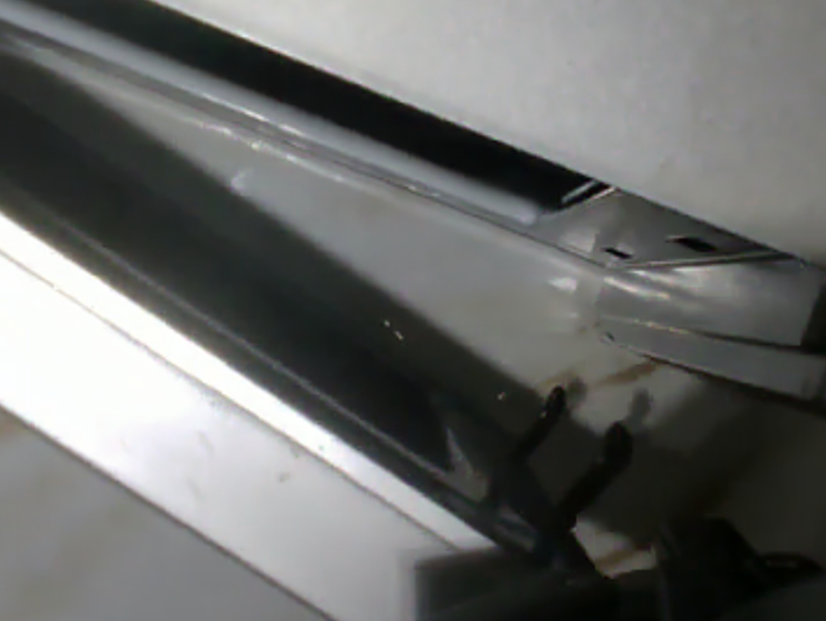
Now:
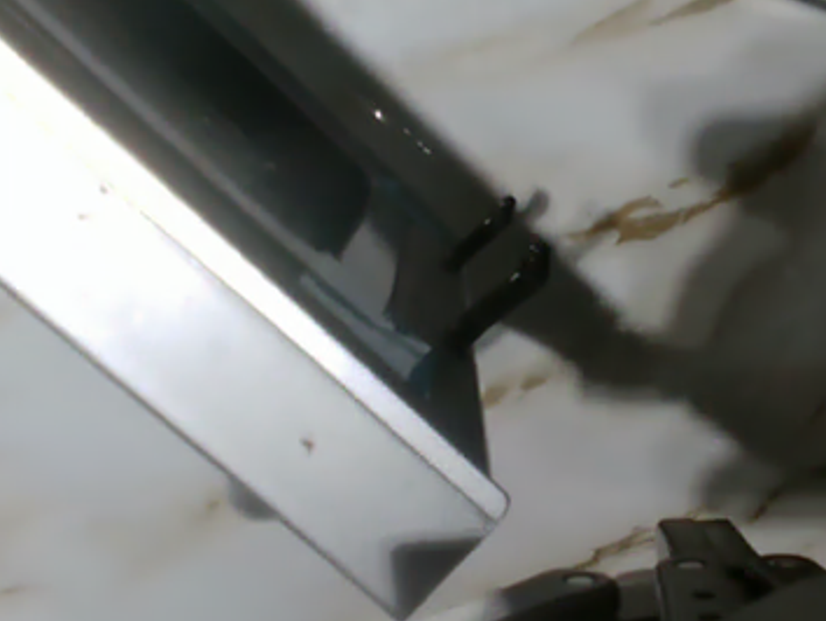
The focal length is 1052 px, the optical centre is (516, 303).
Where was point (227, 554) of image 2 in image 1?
out of view
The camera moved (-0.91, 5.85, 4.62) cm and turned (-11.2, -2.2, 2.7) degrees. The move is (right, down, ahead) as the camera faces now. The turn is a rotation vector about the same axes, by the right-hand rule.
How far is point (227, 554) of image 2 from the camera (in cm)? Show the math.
Same point in image 1: out of view, so can't triangulate
Depth by eye ≈ 45.3 cm
